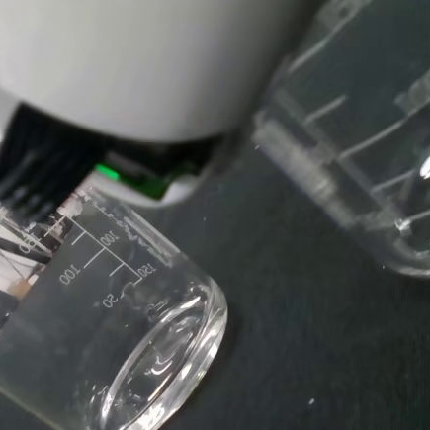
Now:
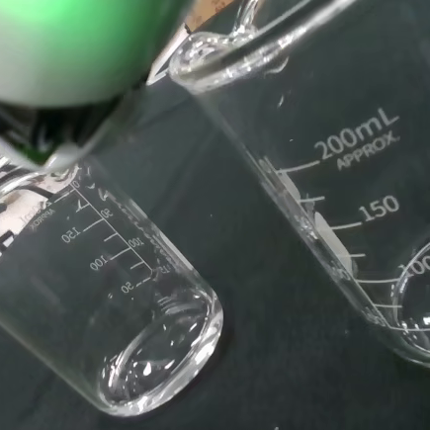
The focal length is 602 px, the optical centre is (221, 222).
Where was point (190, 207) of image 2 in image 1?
[183, 221]
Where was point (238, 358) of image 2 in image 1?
[251, 340]
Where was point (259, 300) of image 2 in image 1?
[268, 273]
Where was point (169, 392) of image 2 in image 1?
[171, 405]
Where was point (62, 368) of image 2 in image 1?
[37, 402]
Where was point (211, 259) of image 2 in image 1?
[209, 257]
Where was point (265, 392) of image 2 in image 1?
[290, 366]
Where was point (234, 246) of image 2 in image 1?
[233, 235]
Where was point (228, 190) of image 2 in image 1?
[222, 191]
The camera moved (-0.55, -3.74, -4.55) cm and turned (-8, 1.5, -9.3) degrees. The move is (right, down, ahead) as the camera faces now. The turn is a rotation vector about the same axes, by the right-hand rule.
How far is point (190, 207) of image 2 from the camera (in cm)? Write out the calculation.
Match in image 1: (183, 221)
Lens distortion: small
Corrected for the turn = (183, 221) rotated by (8, -1.5, 9.3) degrees = (174, 129)
Shift in y = 129 − 207 = -78 px
Pixels from centre = 129 − 222 = -93 px
Depth = (focal length × move down − pixels from centre × move ahead) / shift = (602 × (-3.74) − (-93) × (-4.55)) / (-78) = (-2251.48 − 423.15) / (-78) = -2674.63 / (-78) = 34.3 cm
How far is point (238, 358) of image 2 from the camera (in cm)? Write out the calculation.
Match in image 1: (251, 340)
Lens distortion: small
Corrected for the turn = (251, 340) rotated by (8, -1.5, 9.3) degrees = (223, 257)
Shift in y = 257 − 358 = -101 px
Pixels from centre = 257 − 222 = 35 px
Depth = (focal length × move down − pixels from centre × move ahead) / shift = (602 × (-3.74) − 35 × (-4.55)) / (-101) = (-2251.48 − (-159.25)) / (-101) = -2092.23 / (-101) = 20.7 cm
